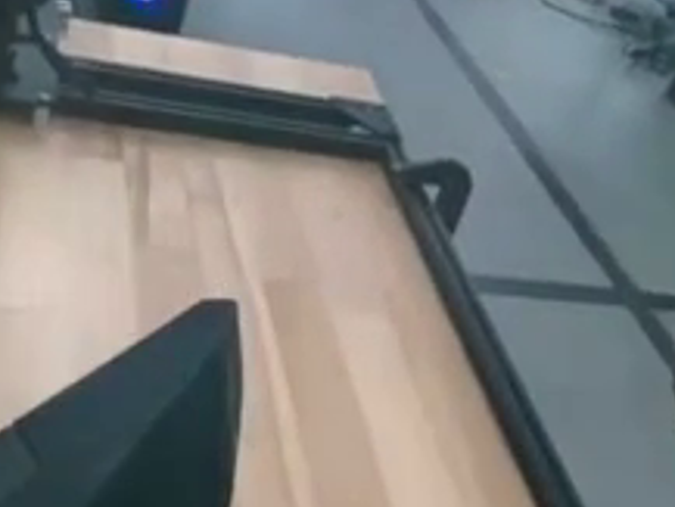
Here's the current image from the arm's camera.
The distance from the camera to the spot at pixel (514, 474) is 0.67 metres.
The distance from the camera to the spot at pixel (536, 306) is 2.53 metres.
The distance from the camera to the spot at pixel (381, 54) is 3.52 metres.
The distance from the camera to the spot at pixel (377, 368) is 0.72 metres.
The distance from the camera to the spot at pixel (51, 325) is 0.65 metres.
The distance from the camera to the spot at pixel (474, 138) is 3.19 metres.
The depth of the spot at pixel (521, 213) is 2.91 metres.
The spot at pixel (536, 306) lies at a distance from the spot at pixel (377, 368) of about 1.88 metres.
